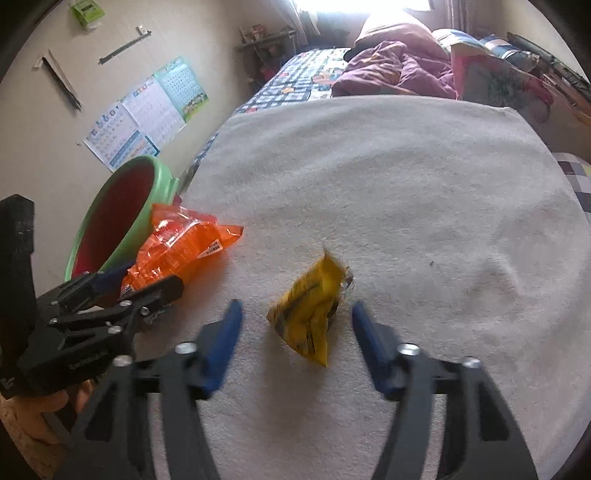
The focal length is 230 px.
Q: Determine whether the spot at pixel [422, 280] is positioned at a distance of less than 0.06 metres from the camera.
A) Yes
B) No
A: B
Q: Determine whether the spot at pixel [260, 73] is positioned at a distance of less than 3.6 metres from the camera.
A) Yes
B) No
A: A
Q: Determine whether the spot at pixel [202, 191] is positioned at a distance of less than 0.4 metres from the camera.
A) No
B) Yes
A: B
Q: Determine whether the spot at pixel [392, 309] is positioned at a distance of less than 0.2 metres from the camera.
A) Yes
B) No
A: A
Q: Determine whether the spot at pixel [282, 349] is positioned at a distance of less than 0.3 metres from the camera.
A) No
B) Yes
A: B
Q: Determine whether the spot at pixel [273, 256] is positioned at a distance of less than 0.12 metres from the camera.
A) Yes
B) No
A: B
